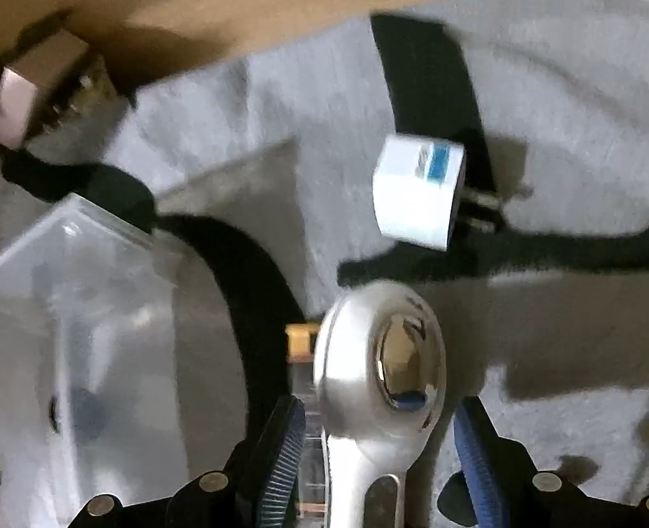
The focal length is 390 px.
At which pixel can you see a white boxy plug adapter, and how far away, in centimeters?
(419, 190), 12.5 centimeters

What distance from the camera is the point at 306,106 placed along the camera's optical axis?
7.66 inches

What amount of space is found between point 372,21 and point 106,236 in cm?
16.0

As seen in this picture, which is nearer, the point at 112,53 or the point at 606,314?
the point at 606,314

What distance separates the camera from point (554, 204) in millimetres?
139

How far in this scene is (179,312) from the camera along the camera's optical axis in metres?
0.188

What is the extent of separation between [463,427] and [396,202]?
0.076 metres

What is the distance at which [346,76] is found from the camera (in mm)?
185

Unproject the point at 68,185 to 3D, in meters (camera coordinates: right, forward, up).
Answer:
(-0.183, 0.232, 0.060)

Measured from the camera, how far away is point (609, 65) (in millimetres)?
142

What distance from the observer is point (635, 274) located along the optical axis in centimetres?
11.8

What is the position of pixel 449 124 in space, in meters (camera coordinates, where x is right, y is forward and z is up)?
(0.055, 0.164, 0.065)

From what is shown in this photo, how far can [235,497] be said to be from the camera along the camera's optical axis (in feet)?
0.234

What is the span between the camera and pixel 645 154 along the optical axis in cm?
12.6

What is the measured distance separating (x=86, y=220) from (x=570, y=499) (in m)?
0.182

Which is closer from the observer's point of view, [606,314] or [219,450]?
[606,314]

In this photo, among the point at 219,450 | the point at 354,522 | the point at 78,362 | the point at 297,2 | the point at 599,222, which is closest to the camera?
the point at 354,522

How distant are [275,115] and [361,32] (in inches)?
2.49
